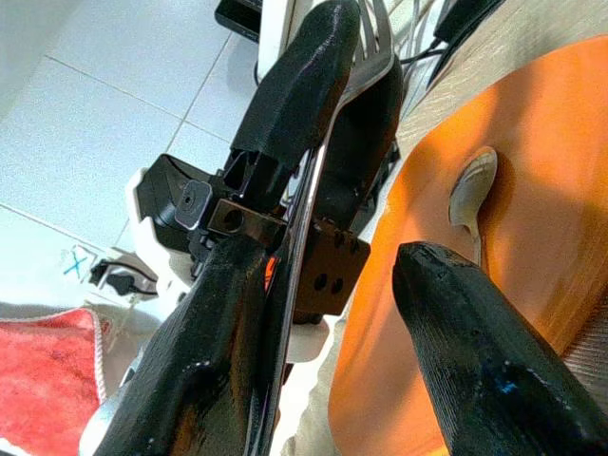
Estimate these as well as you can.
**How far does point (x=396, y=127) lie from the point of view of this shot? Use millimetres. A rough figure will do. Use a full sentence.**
Seen from the camera, point (x=396, y=127) lies at a depth of 151 millimetres.

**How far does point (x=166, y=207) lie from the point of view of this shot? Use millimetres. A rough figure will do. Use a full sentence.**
Seen from the camera, point (x=166, y=207) lies at a depth of 161 millimetres.

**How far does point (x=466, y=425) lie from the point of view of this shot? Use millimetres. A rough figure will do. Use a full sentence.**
Seen from the camera, point (x=466, y=425) lies at a depth of 67 millimetres.

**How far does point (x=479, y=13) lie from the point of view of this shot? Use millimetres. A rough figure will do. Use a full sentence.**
Seen from the camera, point (x=479, y=13) lies at a depth of 337 millimetres.

